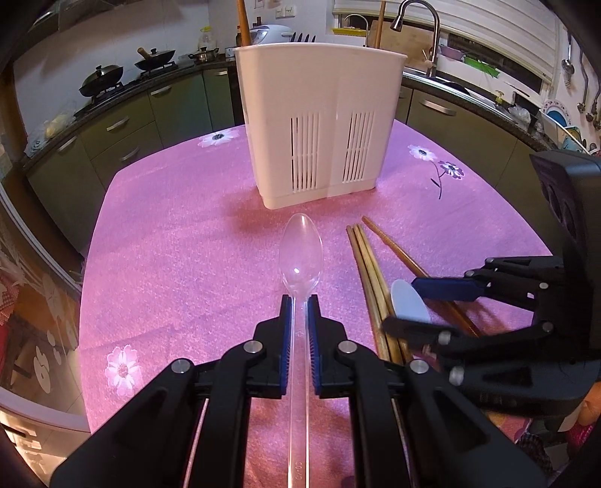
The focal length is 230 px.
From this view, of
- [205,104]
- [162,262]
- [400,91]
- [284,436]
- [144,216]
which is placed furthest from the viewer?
[205,104]

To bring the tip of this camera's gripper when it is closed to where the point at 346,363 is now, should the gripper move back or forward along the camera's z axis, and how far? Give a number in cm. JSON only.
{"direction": "back", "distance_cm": 5.7}

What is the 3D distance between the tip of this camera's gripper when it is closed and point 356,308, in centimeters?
5.7

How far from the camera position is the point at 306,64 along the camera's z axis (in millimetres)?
125

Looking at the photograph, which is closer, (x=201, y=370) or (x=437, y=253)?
(x=201, y=370)

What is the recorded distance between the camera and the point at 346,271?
18.6 centimetres

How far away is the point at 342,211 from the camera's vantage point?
0.231m

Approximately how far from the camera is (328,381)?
0.067 meters

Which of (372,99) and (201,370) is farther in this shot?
(372,99)

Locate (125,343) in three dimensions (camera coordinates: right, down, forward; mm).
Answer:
(-142, 80, 139)

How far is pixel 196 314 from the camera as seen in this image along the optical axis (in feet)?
0.530

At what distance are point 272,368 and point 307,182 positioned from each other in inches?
7.03

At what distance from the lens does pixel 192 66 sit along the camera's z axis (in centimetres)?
104.4

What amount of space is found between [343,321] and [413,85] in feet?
2.676

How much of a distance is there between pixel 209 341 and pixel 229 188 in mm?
175

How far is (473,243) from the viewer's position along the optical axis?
0.669 feet

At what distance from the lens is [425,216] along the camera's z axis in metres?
0.229

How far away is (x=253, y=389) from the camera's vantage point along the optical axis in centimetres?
6.6

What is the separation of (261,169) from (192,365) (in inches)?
6.63

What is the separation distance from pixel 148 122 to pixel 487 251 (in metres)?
1.564

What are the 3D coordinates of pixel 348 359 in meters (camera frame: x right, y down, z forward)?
(0.018, 0.039, 0.073)

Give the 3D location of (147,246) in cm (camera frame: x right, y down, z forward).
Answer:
(-15.7, 0.0, 20.4)

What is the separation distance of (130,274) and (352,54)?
271mm

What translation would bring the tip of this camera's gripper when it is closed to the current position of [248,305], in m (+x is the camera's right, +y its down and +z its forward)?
(-0.037, 0.009, 0.038)

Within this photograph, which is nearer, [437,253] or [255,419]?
[255,419]

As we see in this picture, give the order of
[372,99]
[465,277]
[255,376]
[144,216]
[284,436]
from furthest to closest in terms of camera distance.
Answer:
[144,216]
[372,99]
[465,277]
[284,436]
[255,376]

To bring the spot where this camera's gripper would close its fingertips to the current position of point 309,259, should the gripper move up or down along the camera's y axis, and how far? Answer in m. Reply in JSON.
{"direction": "up", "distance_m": 0.026}
